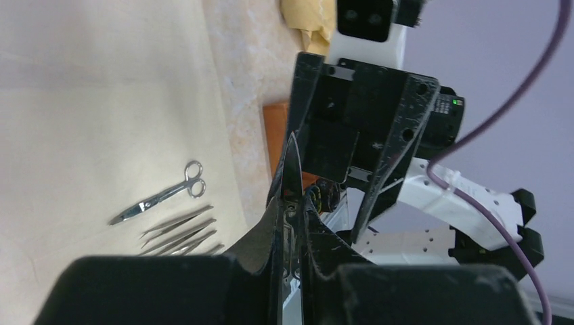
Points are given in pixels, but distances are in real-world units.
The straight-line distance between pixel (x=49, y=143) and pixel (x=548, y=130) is 884 mm.
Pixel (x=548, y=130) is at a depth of 647 mm.
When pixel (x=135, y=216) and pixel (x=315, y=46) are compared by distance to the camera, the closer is pixel (x=135, y=216).
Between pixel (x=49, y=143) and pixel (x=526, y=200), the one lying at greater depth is pixel (x=526, y=200).
